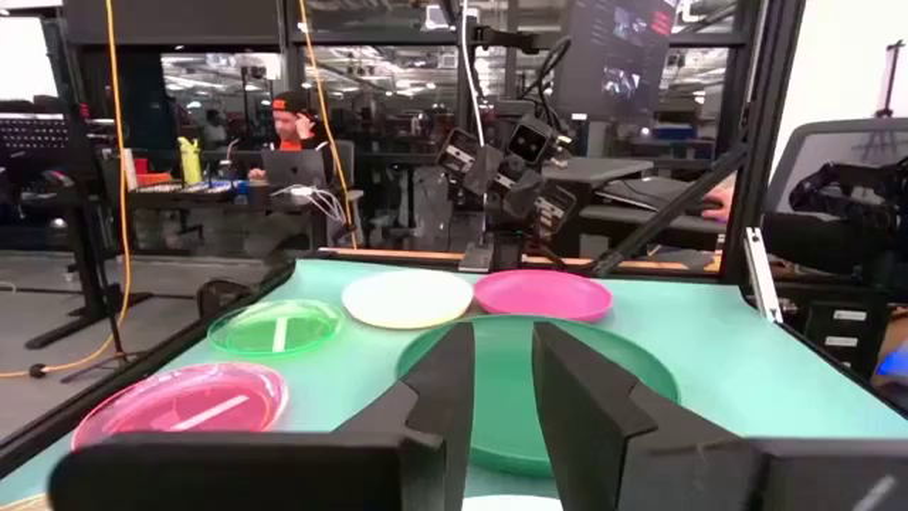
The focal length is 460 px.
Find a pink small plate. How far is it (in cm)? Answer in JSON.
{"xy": [518, 291], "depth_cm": 68.0}
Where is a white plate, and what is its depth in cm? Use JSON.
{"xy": [412, 298], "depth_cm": 65.7}
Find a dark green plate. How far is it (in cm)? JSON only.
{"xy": [502, 388], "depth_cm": 44.2}
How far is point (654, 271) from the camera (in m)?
0.77
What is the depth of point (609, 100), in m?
1.16
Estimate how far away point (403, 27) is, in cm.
337.8
